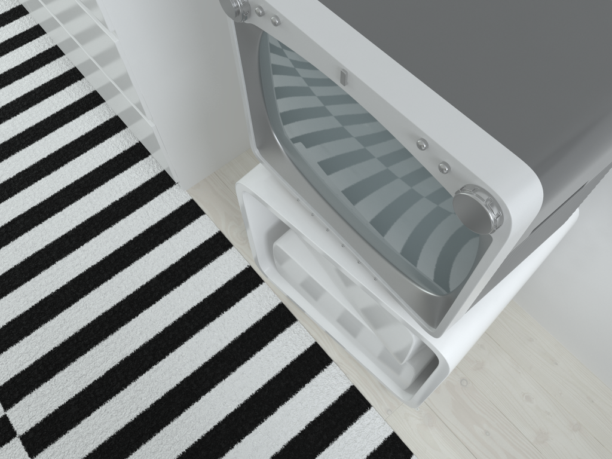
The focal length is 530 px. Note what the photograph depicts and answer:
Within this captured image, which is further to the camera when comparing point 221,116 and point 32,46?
point 32,46

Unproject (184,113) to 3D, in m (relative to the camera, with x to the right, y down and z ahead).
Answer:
(-0.28, -0.27, 1.22)

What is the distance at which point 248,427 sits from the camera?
114 cm

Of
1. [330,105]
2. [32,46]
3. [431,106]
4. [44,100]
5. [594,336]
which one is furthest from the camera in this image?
[32,46]

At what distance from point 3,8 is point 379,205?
1.76m

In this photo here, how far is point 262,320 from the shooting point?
1.26 m

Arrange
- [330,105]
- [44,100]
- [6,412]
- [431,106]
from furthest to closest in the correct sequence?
[44,100] > [6,412] > [330,105] > [431,106]

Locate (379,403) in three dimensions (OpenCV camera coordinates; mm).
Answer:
(162, 381, 1164)

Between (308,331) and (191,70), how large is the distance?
2.11ft

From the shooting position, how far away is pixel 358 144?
1.93 ft

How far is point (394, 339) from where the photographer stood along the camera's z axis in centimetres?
87

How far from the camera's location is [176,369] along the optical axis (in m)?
1.21

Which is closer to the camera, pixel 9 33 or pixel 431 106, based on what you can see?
pixel 431 106

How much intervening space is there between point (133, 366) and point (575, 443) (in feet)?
3.20

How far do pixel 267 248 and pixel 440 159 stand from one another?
74 centimetres

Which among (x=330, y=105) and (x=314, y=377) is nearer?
(x=330, y=105)

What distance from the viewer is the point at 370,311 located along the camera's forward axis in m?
0.89

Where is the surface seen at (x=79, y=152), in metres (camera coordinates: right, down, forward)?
(-0.64, -0.22, 1.50)

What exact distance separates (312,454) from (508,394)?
45cm

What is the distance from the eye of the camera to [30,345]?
1241mm

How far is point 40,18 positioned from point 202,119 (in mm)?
708

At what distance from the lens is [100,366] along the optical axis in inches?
47.9

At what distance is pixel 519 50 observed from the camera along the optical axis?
492mm
